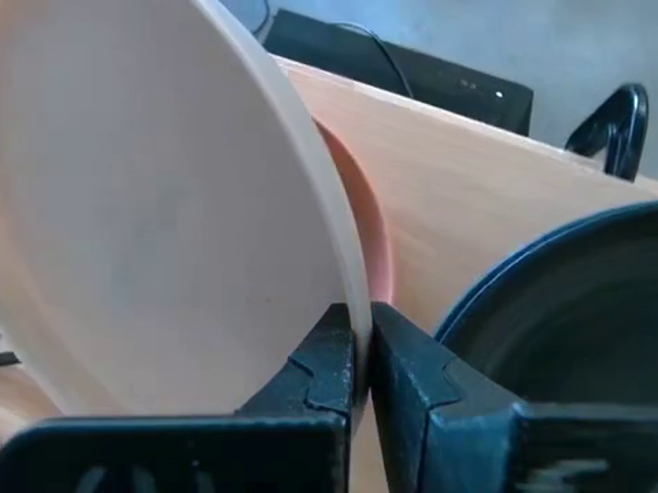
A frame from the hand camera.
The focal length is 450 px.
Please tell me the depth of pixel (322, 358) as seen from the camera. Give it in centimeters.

7.4 cm

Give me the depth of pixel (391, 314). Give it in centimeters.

9.6 cm

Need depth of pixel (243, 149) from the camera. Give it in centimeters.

10.3 cm

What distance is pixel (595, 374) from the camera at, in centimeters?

17.0 cm

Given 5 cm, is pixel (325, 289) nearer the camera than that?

no

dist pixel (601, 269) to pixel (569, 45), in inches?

48.5 in

